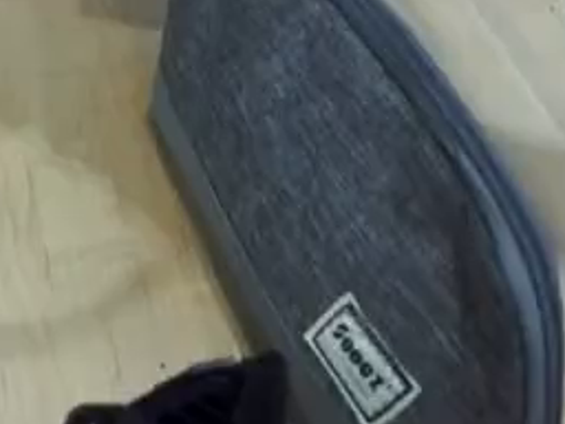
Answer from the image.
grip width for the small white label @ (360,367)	1.8 cm
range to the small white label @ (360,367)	22.7 cm
